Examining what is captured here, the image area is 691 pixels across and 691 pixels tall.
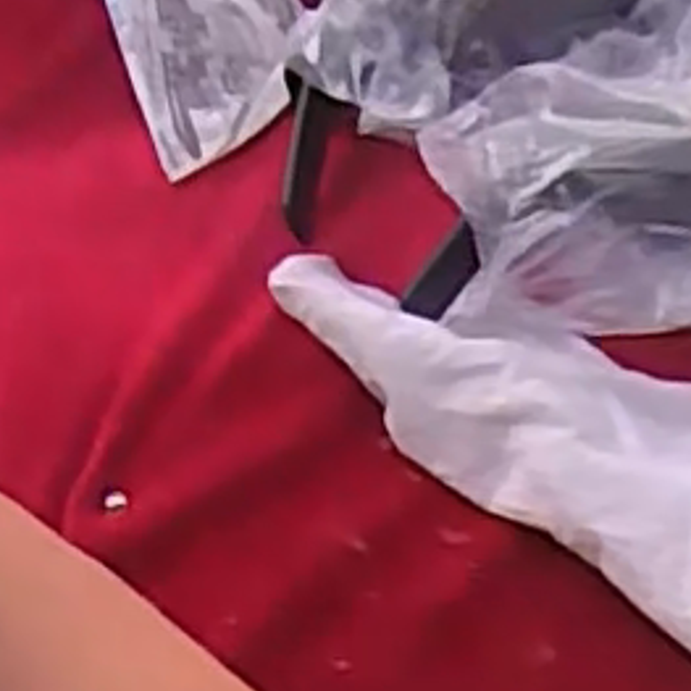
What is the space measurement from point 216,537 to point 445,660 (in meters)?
0.072

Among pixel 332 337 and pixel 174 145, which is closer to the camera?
pixel 332 337

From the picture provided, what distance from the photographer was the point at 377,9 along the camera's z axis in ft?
1.658

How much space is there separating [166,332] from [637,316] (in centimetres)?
14.1

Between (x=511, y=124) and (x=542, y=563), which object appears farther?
(x=511, y=124)

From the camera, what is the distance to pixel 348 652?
15.19 inches

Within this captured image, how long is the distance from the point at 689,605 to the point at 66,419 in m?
0.191

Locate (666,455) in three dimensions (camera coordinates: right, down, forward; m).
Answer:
(0.082, 0.028, 0.394)

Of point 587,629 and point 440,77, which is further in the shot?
point 440,77

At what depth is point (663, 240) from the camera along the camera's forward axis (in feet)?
1.377

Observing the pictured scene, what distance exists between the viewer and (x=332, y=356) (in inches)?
17.65

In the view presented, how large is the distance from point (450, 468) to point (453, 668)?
62 millimetres

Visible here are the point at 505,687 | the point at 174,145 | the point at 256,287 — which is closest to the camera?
the point at 505,687

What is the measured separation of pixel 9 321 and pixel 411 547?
0.153 metres

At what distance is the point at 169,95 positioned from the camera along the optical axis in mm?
542

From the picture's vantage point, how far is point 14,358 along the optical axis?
1.530ft

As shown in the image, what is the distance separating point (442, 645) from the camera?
0.386 meters

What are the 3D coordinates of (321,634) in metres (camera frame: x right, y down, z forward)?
(-0.006, 0.074, 0.389)

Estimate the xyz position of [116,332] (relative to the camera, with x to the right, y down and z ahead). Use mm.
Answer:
(-70, -4, 467)

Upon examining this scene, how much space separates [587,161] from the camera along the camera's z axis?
41.9 centimetres

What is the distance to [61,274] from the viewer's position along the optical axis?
48.6 cm

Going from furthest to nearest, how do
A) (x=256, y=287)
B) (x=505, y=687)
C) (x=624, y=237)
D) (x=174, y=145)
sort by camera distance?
(x=174, y=145) → (x=256, y=287) → (x=624, y=237) → (x=505, y=687)

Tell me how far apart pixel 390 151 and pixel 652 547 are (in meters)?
0.186
